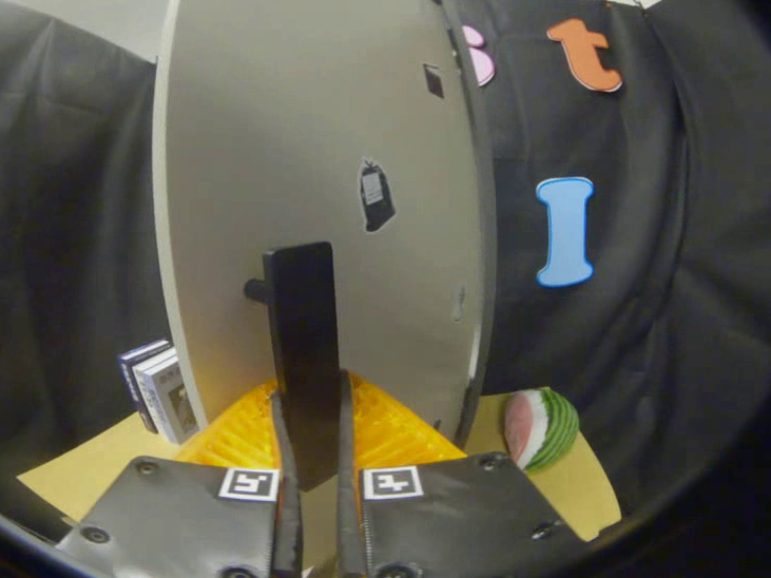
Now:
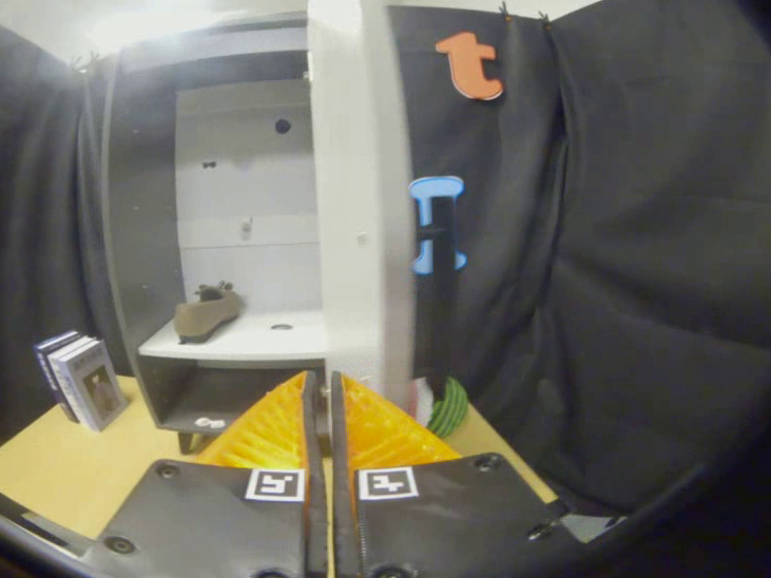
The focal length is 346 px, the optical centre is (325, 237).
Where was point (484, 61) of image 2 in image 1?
[598, 50]
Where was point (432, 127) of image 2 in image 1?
[559, 122]
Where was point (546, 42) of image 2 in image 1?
[649, 31]
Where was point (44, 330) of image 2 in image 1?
[132, 340]
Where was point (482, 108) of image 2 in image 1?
[605, 101]
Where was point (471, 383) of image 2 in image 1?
[580, 403]
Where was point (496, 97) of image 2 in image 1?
[616, 89]
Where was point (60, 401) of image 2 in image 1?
[140, 411]
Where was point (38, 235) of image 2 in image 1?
[129, 238]
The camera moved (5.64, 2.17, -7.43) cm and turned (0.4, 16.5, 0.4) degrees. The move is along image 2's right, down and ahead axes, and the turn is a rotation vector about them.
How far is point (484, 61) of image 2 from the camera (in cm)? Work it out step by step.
In image 1: (598, 50)
Lens distortion: too large to triangulate
Estimated depth ≈ 74.9 cm
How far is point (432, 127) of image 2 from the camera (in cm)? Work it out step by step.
In image 1: (559, 122)
Lens distortion: too large to triangulate
Estimated depth ≈ 81.6 cm
